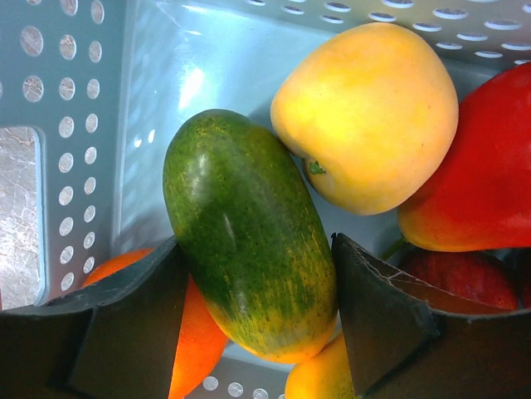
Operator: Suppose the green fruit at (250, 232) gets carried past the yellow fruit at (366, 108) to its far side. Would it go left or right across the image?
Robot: Right.
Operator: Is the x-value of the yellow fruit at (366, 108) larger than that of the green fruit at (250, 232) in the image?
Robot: Yes.
